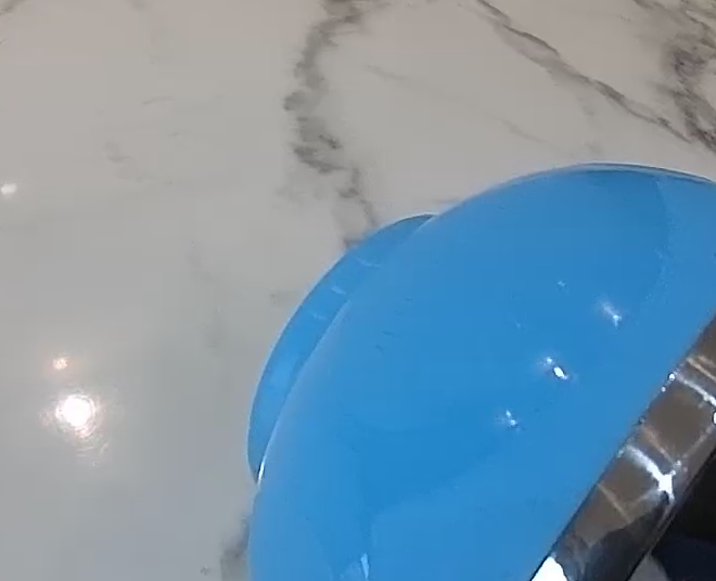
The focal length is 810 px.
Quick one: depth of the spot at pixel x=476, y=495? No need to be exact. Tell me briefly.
Roughly 8 centimetres from the viewpoint.
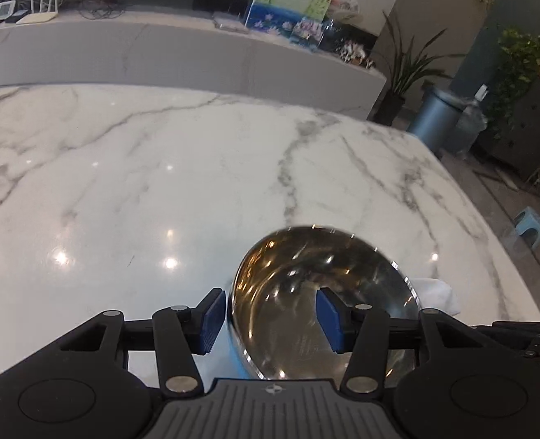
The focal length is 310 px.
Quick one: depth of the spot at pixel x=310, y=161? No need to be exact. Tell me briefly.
Roughly 41 centimetres from the viewpoint.
